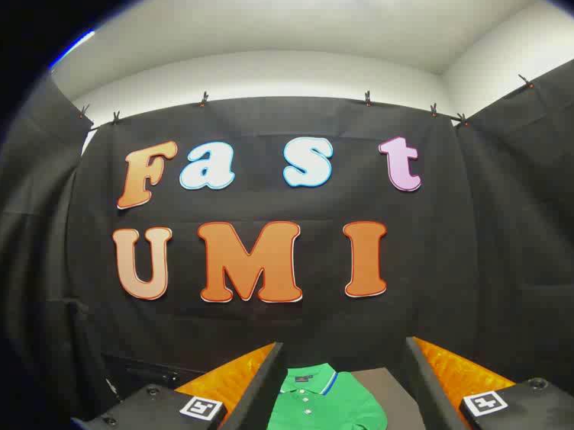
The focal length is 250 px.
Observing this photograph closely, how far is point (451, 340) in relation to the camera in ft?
2.487

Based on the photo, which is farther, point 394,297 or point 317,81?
point 317,81

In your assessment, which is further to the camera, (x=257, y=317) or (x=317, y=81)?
(x=317, y=81)

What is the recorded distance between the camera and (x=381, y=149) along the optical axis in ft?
3.189

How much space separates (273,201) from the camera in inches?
35.30

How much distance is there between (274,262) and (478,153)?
1.149m

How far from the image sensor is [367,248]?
0.856m

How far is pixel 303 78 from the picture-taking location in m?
1.362

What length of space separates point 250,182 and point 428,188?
2.445 ft

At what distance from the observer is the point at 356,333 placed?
0.776 m

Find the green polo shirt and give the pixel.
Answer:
[324, 421]

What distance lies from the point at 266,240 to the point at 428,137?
95.0 cm

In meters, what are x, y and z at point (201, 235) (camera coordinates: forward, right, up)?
(0.853, -0.315, -0.075)

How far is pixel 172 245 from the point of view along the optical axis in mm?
847

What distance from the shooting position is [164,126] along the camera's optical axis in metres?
0.982

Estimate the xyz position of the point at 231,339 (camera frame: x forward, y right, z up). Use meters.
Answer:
(0.765, -0.228, -0.497)

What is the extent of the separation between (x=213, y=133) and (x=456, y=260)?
1.223 metres
